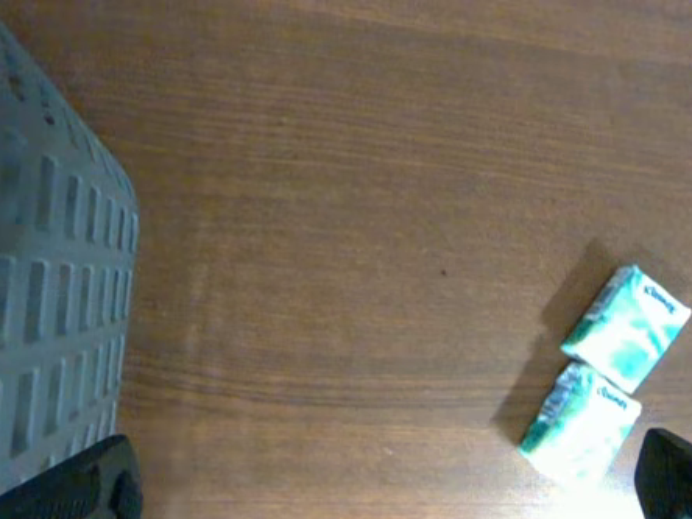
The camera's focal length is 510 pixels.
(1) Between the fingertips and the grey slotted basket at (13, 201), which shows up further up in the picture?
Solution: The grey slotted basket at (13, 201).
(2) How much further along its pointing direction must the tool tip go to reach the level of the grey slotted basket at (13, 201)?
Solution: 7.1 cm.
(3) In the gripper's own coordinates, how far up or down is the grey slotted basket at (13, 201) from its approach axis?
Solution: 2.9 cm up.
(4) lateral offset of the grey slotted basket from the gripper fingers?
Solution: 11.0 cm left.
